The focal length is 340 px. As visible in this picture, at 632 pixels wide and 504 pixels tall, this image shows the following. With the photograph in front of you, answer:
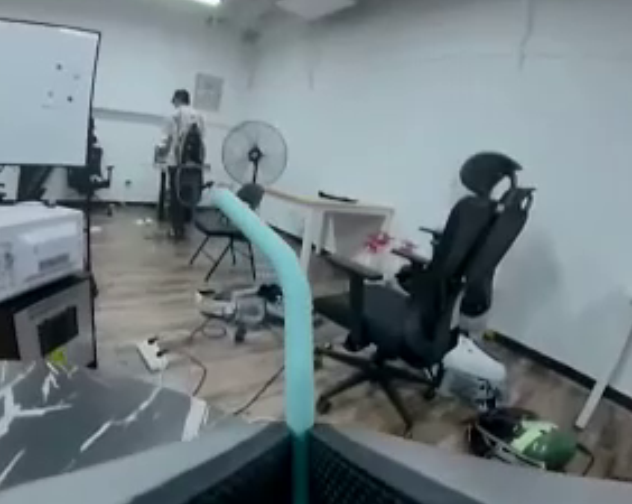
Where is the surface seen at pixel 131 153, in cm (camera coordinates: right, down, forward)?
(-285.2, -155.3, 470.9)

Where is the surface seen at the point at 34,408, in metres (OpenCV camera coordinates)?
(-0.318, 0.179, 0.290)

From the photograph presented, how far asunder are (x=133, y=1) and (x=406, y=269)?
5214 mm

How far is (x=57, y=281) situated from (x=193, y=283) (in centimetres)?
150.7

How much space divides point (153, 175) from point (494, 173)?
520.3cm

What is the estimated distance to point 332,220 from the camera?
13.088 ft

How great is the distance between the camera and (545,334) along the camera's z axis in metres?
2.160

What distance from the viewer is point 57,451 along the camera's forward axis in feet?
0.834

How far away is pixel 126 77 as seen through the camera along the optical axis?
4.215 m

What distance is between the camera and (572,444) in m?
1.063

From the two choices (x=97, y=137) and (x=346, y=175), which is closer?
(x=346, y=175)

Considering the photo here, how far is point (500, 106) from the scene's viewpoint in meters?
2.380

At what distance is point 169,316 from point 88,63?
5.702ft

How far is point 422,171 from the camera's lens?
2981mm

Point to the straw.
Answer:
(292, 361)

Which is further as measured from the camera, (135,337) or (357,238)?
(357,238)

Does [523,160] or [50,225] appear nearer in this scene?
[50,225]

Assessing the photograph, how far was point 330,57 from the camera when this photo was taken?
3858mm
